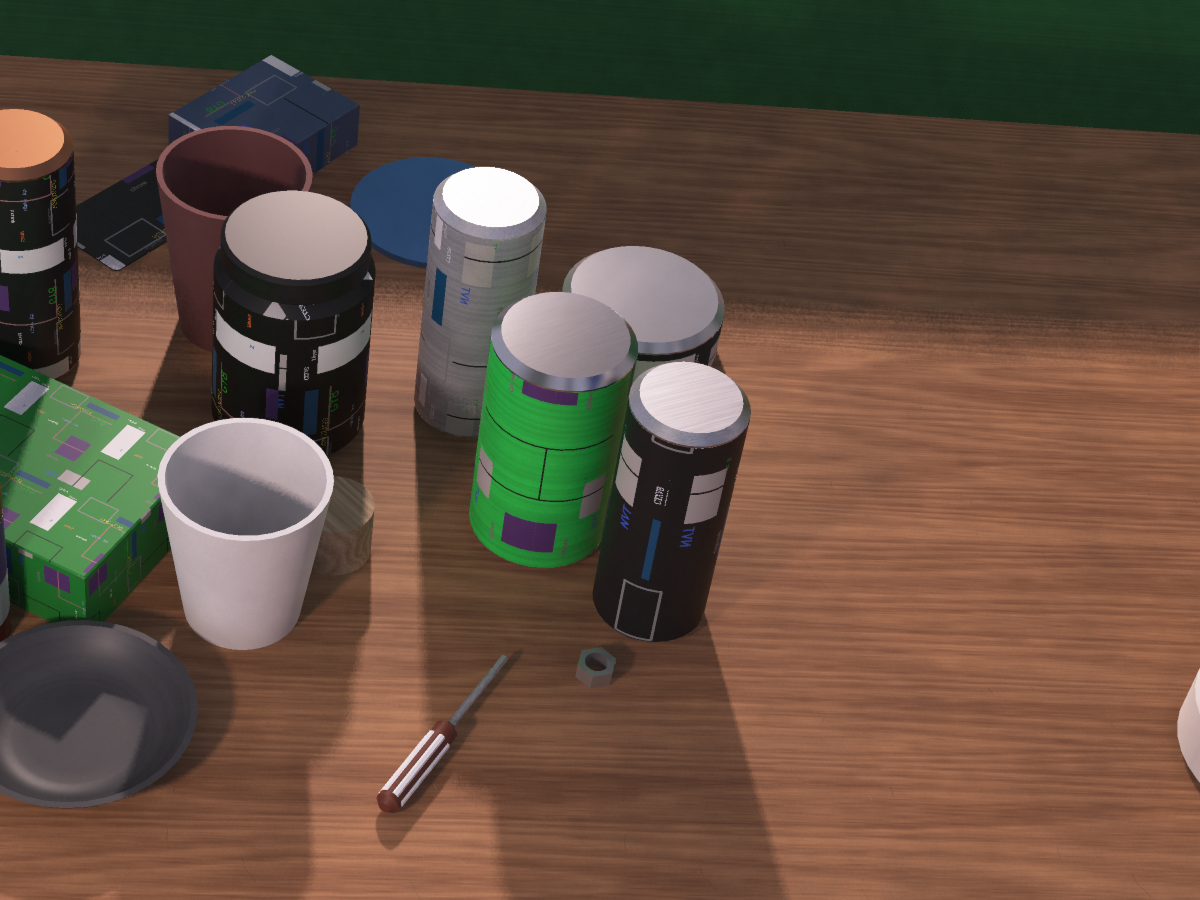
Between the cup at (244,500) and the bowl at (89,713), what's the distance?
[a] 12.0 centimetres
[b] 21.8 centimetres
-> a
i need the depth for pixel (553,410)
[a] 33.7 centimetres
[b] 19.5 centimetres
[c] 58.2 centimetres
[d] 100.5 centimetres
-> d
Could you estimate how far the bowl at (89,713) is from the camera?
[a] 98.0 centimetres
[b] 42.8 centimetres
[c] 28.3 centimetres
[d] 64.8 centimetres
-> a
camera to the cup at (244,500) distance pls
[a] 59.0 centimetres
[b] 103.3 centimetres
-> b
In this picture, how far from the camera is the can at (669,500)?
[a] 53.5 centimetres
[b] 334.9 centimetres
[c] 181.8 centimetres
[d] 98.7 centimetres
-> d
